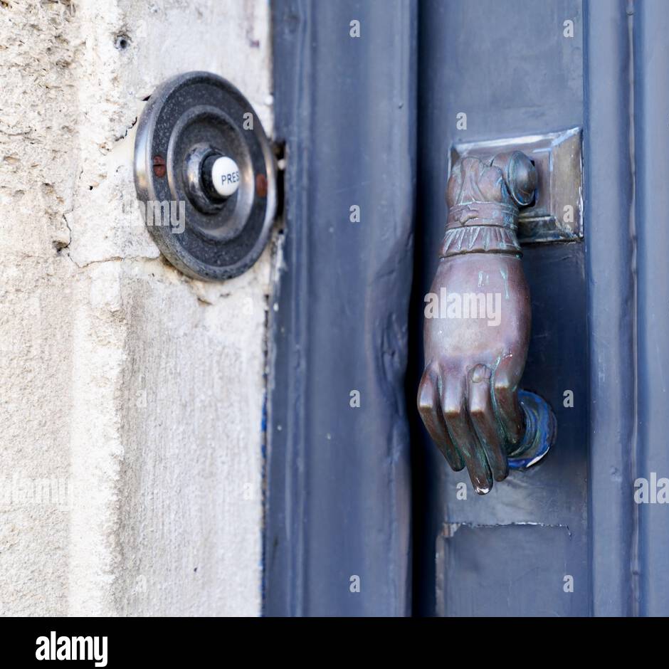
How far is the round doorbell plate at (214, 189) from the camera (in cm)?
72.5
